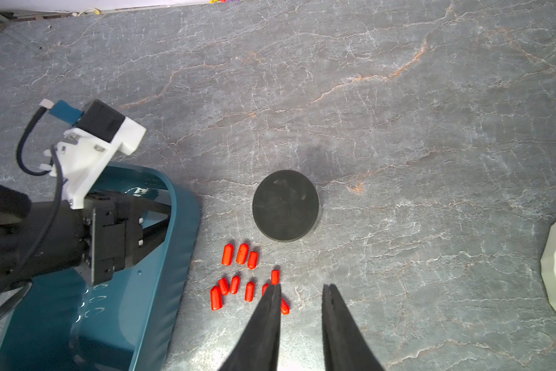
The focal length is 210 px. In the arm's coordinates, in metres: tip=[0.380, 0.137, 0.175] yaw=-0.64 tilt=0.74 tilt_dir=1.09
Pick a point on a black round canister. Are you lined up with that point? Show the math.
Black round canister: pixel (285, 209)
Spot straight below the gripper: (320, 262)
Offset right in the image ≈ -0.031 m
Offset up in the image ≈ 0.052 m
Image right, in the arm's axes = (cos(yaw), sin(yaw)) = (cos(-0.64), sin(-0.64)) = (0.802, -0.597)
Image up, in the arm's axes = (-sin(yaw), cos(yaw)) = (0.597, 0.802)
Move = offset right × image right + offset up × image up = -0.031 × (0.802, -0.597) + 0.052 × (0.597, 0.802) = (0.006, 0.060) m
New position = tip + move = (0.380, 0.137) + (0.006, 0.060) = (0.386, 0.197) m
Distance to move = √(0.006² + 0.060²) = 0.060 m
Lined up (within 0.02 m)? 0.060 ≥ 0.02, so no
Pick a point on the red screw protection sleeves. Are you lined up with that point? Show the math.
Red screw protection sleeves: pixel (249, 292)
Spot straight below the gripper: (320, 262)
Offset right in the image ≈ -0.083 m
Offset up in the image ≈ -0.032 m
Image right, in the arm's axes = (cos(yaw), sin(yaw)) = (cos(-0.64), sin(-0.64)) = (0.802, -0.597)
Image up, in the arm's axes = (-sin(yaw), cos(yaw)) = (0.597, 0.802)
Move = offset right × image right + offset up × image up = -0.083 × (0.802, -0.597) + (-0.032) × (0.597, 0.802) = (-0.086, 0.024) m
New position = tip + move = (0.380, 0.137) + (-0.086, 0.024) = (0.294, 0.161) m
Distance to move = √((-0.086)² + 0.024²) = 0.089 m
Lined up (within 0.02 m)? 0.089 ≥ 0.02, so no
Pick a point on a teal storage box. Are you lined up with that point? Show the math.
Teal storage box: pixel (129, 321)
Spot straight below the gripper: (320, 262)
Offset right in the image ≈ -0.242 m
Offset up in the image ≈ -0.070 m
Image right, in the arm's axes = (cos(yaw), sin(yaw)) = (cos(-0.64), sin(-0.64)) = (0.802, -0.597)
Image up, in the arm's axes = (-sin(yaw), cos(yaw)) = (0.597, 0.802)
Move = offset right × image right + offset up × image up = -0.242 × (0.802, -0.597) + (-0.070) × (0.597, 0.802) = (-0.236, 0.088) m
New position = tip + move = (0.380, 0.137) + (-0.236, 0.088) = (0.144, 0.225) m
Distance to move = √((-0.236)² + 0.088²) = 0.252 m
Lined up (within 0.02 m)? 0.252 ≥ 0.02, so no
